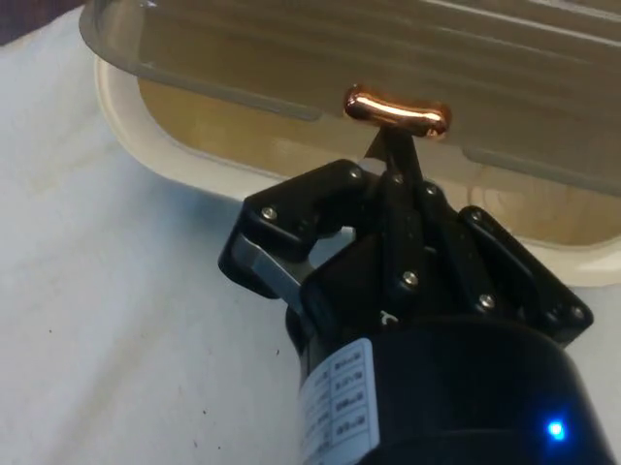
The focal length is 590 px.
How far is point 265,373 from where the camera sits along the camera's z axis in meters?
0.463

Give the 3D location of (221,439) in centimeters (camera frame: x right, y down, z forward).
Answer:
(-7.1, 15.4, 46.4)

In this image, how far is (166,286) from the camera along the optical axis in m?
0.474

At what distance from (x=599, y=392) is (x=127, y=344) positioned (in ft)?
1.187

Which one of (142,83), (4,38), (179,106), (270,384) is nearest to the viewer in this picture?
(142,83)

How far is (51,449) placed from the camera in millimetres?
475

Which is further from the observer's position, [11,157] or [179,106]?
[11,157]

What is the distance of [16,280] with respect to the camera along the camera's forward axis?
488 mm

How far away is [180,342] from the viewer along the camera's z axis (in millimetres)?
471

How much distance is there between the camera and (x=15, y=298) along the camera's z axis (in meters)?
0.487

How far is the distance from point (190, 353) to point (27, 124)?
0.767ft

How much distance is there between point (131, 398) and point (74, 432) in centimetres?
5.4

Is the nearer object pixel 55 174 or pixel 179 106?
pixel 179 106

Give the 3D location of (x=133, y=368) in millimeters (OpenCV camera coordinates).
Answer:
(-143, 100, 473)

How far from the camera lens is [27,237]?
1.603ft

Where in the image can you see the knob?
[395,109]

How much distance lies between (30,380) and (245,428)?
18.0 centimetres

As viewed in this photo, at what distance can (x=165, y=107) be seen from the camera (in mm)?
374
